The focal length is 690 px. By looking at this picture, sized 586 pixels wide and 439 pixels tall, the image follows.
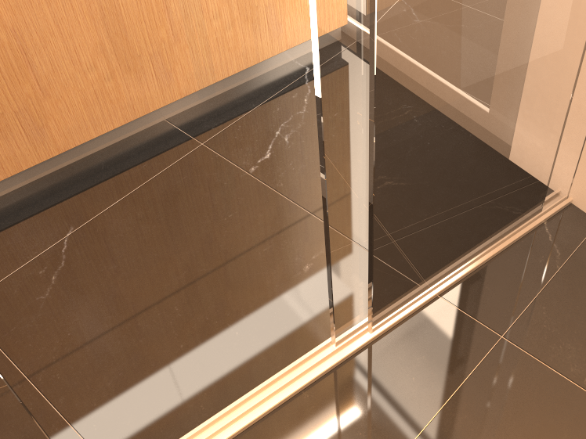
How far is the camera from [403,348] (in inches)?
78.8

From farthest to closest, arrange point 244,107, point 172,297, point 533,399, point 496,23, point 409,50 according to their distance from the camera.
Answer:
point 244,107
point 172,297
point 533,399
point 496,23
point 409,50

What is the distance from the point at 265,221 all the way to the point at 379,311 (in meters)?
0.59

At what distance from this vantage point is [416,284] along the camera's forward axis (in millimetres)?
2012

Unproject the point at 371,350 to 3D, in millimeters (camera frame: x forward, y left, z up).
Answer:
(2009, -229, -380)

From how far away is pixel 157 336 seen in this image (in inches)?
82.7

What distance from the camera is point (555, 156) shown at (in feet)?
6.78

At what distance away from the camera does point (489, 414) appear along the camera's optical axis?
6.05ft

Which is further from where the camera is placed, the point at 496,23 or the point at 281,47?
the point at 281,47

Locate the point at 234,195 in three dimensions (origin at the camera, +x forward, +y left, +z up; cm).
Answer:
(248, 21, 9)

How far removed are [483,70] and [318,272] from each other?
2.95ft

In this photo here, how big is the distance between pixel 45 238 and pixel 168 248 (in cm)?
44

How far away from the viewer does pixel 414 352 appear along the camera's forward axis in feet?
6.54

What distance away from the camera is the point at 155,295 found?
7.24 ft

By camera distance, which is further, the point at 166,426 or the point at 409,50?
the point at 166,426

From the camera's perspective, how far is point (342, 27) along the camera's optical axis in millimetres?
1269

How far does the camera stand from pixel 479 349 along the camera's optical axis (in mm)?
1981

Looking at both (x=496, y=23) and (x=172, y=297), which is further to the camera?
(x=172, y=297)

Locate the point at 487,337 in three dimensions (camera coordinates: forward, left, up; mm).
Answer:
(2004, -568, -345)

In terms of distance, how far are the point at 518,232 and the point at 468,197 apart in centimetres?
44

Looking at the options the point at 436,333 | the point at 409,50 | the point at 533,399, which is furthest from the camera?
the point at 436,333

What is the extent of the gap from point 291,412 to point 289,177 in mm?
924

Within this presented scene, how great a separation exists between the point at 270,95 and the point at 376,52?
157cm
